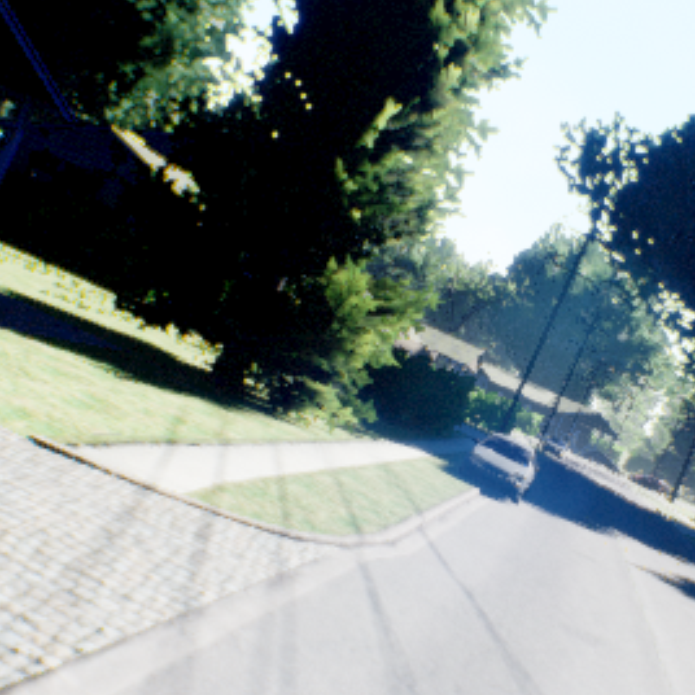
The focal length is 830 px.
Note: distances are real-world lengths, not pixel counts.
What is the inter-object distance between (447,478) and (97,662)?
55.1 ft

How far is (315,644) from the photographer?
7.11 m

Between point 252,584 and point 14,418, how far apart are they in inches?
171

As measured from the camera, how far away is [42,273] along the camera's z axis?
32019 mm

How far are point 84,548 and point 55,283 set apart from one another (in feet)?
80.1

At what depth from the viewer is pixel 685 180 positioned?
5209 centimetres

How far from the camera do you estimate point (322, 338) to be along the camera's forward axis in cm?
2077

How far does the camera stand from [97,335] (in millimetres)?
21747

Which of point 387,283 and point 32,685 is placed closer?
point 32,685

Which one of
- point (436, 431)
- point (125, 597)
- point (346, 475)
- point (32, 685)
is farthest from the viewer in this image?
point (436, 431)

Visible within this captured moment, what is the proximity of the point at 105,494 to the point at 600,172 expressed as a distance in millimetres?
53768

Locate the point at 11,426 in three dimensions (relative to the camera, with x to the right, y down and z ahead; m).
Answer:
(-3.69, 0.96, 10.49)

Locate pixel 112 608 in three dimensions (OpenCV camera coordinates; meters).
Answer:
(-1.63, 1.93, 6.42)

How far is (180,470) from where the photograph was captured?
1109 centimetres

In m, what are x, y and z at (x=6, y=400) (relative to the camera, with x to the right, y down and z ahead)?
(-4.14, 0.74, 11.64)

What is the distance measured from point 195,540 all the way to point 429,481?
1169 cm

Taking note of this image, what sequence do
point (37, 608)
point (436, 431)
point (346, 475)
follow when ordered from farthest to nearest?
1. point (436, 431)
2. point (346, 475)
3. point (37, 608)

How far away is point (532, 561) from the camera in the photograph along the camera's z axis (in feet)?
50.3

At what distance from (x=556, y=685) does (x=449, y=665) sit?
1.46 metres

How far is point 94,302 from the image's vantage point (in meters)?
30.0

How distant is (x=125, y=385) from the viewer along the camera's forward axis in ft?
53.9

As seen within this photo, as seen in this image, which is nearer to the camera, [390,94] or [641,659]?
[641,659]

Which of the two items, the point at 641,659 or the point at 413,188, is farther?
the point at 413,188
